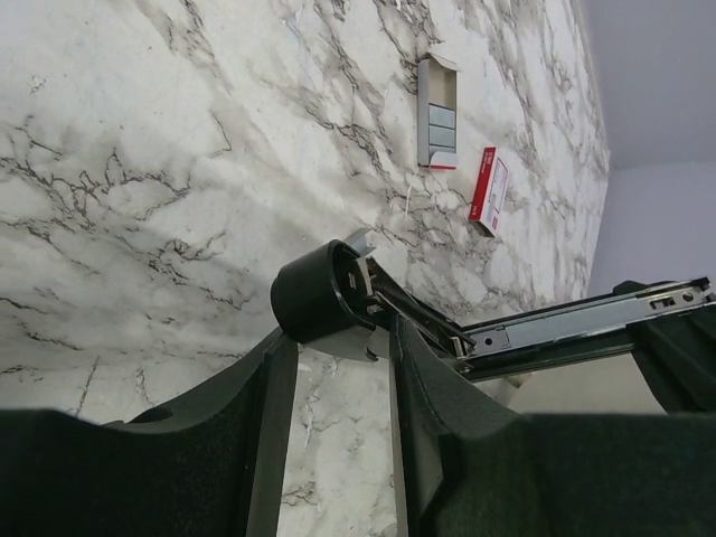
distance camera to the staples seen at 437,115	0.298 m
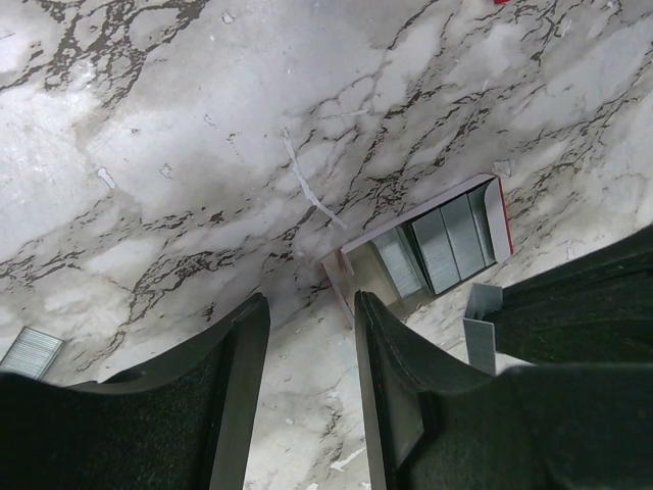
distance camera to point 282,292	0.153 m
